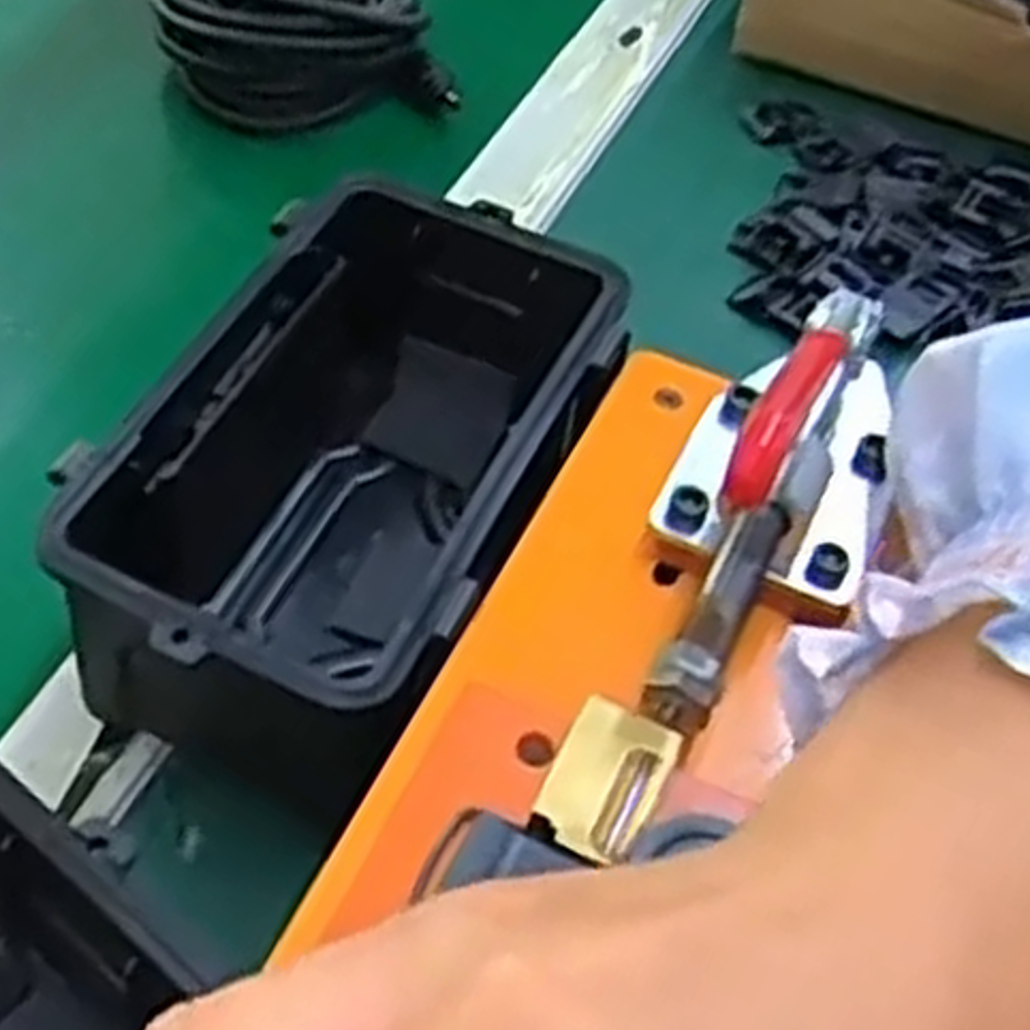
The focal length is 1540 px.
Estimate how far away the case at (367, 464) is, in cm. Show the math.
Edge pixels: (476, 209), (158, 740)
Physical size ≈ 17.8 cm
Size in pixels = √((476 - 158)² + (740 - 209)²) = 619 px
Depth = focal length · physical size / size in pixels = 1540 · 17.8 / 619 = 44.3 cm
